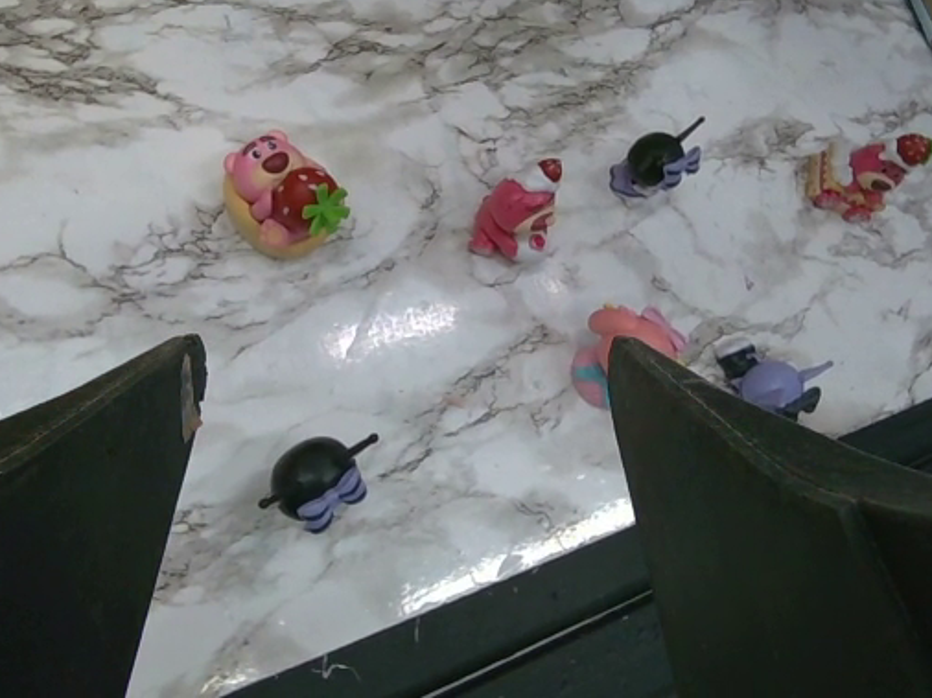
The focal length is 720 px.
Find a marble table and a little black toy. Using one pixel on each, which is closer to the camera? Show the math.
Marble table: at (24, 146), depth ≈ 35.2 cm
Little black toy: at (315, 477), depth ≈ 29.6 cm
Compare the depths: 29.6 < 35.2
Closer to the camera: little black toy
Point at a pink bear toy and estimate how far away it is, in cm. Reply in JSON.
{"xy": [282, 190], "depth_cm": 33.6}
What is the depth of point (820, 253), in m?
0.496
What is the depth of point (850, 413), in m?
0.461
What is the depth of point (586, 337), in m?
0.417
